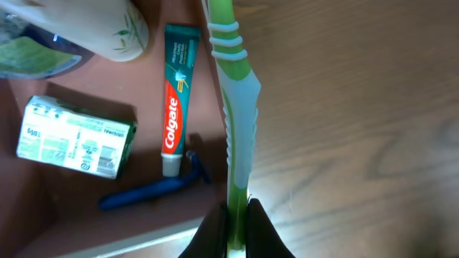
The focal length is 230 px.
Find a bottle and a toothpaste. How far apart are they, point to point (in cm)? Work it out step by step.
Bottle: at (102, 24), depth ~ 12.0 cm
Toothpaste: at (181, 35), depth ~ 21.8 cm
Difference in the image plane ~ 3.9 cm
Depth difference = 21.8 - 12.0 = 9.8 cm
Distance = sqrt(difference in the image plane**2 + depth difference**2) = sqrt(3.9**2 + 9.8**2) = 10.5 cm
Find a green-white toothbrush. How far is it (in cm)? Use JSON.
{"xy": [239, 83], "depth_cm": 7.0}
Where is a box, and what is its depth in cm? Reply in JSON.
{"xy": [54, 225], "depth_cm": 22.5}
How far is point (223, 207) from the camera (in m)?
0.085
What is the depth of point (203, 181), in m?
0.241
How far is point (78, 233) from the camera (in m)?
0.196
